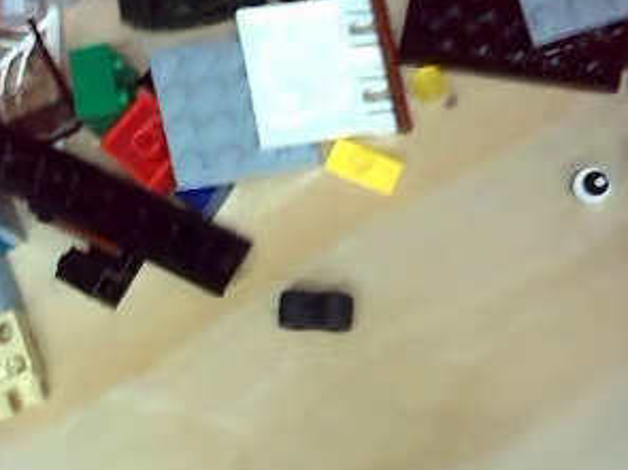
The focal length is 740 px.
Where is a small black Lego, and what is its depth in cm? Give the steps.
Pixel: (314, 307)
Opposite edges: (277, 307), (353, 311)
Size in the image = sqrt((353 - 277)^2 + (311 - 307)^2) = 76 px
Actual size ≈ 2.3 cm
Distance from the camera = focal length * actual size / size in the image = 740 * 2.3 / 76 = 22.4 cm
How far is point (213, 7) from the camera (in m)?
0.218
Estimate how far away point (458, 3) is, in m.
0.214
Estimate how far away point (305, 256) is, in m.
0.227
